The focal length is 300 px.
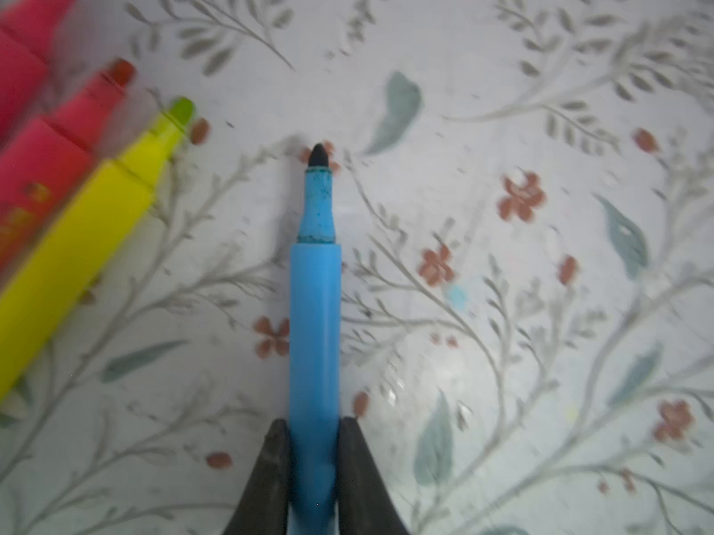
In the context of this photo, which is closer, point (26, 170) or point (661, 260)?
point (26, 170)

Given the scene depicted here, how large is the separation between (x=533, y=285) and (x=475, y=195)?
0.035 m

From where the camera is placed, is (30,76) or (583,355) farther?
(583,355)

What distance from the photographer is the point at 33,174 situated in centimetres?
6.9

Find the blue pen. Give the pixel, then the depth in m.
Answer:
[314,325], 0.082 m

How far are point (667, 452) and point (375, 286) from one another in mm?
122

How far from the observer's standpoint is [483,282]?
10.8 centimetres

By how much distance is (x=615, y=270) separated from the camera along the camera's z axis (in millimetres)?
118

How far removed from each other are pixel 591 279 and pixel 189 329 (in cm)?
13.7

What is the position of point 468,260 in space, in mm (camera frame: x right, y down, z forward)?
(37, -2, 107)

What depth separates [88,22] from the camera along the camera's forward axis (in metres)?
0.079

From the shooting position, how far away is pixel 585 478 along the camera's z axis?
0.120 meters

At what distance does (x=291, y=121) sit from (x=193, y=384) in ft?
0.278

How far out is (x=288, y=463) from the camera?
0.080 meters

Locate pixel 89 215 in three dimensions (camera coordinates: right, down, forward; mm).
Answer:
(-72, -13, 72)

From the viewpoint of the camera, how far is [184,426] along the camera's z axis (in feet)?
0.298

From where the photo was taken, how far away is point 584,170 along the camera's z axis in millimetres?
113

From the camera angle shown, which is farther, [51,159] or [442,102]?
[442,102]

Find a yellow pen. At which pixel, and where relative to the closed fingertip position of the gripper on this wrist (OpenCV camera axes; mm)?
(29, 296), offset (-75, -43, -23)
